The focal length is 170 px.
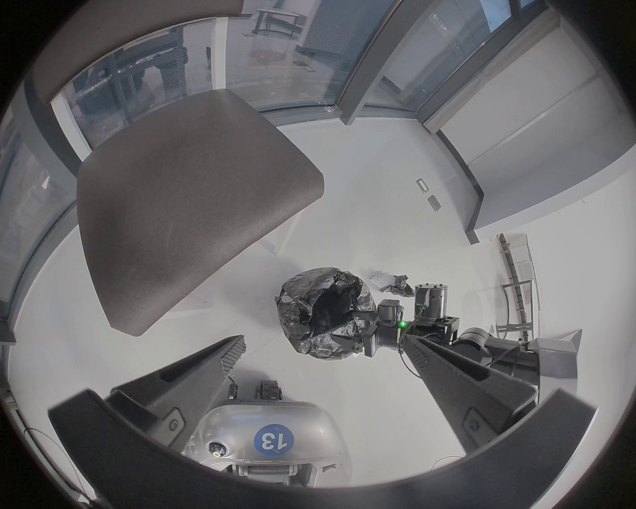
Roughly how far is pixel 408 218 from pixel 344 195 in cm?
44.8

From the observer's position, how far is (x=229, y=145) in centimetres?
22.4

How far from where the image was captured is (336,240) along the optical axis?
0.770 metres

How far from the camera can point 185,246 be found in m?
0.177

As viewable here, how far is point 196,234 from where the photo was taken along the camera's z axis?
18.5 cm

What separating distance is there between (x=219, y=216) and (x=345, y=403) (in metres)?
0.832

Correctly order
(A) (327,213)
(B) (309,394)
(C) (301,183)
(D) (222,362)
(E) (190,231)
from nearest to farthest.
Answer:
1. (D) (222,362)
2. (E) (190,231)
3. (C) (301,183)
4. (B) (309,394)
5. (A) (327,213)

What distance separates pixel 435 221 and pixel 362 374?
109.9cm

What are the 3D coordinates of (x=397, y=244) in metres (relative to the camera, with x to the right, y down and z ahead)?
(0.434, -0.060, 0.893)

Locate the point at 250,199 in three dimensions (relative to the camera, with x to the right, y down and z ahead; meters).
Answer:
(-0.091, -0.074, 0.217)

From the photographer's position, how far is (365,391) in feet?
2.092

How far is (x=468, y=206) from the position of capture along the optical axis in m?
1.427

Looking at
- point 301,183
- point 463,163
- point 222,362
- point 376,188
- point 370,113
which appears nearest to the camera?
point 222,362

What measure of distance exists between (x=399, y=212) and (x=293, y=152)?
2.915 feet

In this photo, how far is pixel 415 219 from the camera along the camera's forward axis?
39.55 inches

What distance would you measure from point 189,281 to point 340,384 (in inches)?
28.33

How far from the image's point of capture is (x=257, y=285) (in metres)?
0.607

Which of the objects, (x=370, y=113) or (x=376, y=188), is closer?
(x=376, y=188)

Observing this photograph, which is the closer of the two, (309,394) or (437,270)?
(309,394)

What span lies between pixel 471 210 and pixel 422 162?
32.30 inches

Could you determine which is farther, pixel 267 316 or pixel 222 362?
pixel 267 316

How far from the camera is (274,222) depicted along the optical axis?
0.230 meters

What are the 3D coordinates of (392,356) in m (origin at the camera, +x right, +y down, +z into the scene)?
(0.359, 0.490, 0.723)
